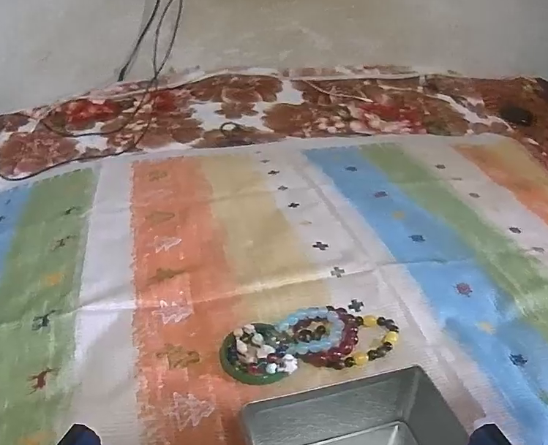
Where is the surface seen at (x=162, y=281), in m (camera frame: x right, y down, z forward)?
(-0.129, 0.066, 0.504)

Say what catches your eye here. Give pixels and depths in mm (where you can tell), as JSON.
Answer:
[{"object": "bracelets", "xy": [312, 339]}, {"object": "green disc", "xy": [255, 367], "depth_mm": 394}, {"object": "striped cloth", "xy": [458, 234], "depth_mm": 610}]

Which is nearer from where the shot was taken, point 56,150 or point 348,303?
point 348,303

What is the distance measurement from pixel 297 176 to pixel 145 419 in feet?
1.634

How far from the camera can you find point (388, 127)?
0.980 m

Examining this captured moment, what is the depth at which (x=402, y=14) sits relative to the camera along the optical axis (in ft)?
3.620

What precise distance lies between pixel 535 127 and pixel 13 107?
1.352 meters

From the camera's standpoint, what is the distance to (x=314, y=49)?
111.8 centimetres

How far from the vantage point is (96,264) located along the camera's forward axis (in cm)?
52.9

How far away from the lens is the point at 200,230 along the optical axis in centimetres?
59.9

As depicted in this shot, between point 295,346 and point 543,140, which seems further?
point 543,140

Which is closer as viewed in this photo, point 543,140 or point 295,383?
point 295,383

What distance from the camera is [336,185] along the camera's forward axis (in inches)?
28.60

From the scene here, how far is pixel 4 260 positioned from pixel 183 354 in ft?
1.068

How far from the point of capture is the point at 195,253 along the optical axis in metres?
0.552

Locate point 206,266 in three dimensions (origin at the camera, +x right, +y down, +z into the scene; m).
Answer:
(-0.080, 0.051, 0.532)

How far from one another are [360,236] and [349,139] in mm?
389

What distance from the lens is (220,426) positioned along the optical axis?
338 mm
